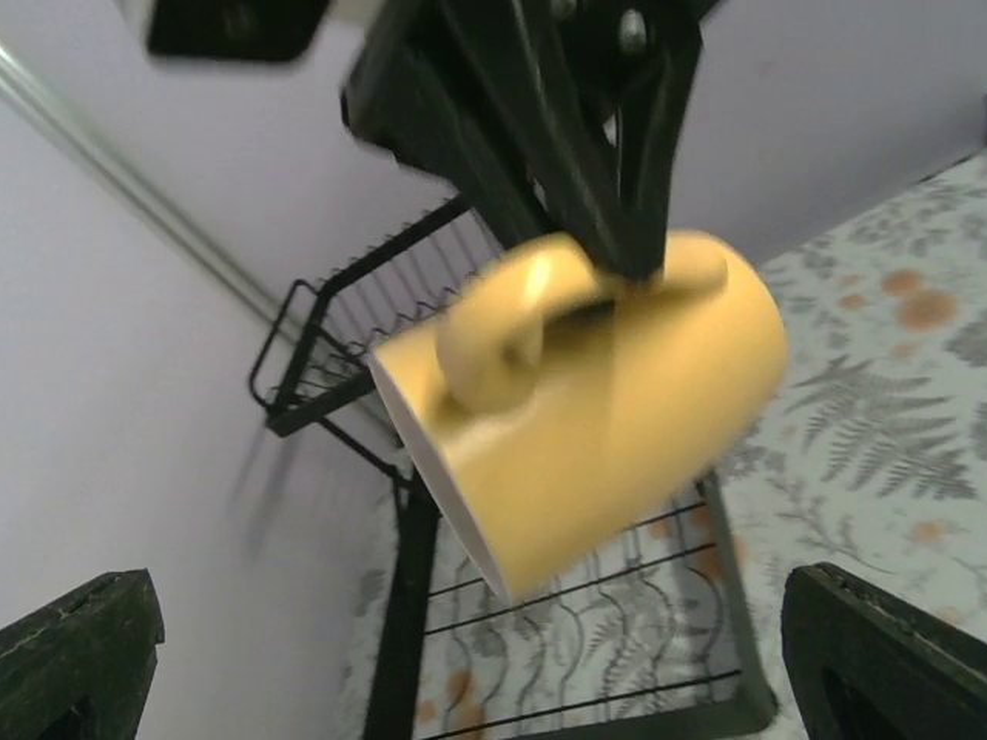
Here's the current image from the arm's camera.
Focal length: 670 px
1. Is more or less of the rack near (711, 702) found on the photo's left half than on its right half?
Less.
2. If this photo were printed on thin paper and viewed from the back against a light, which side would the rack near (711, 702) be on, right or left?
Left.
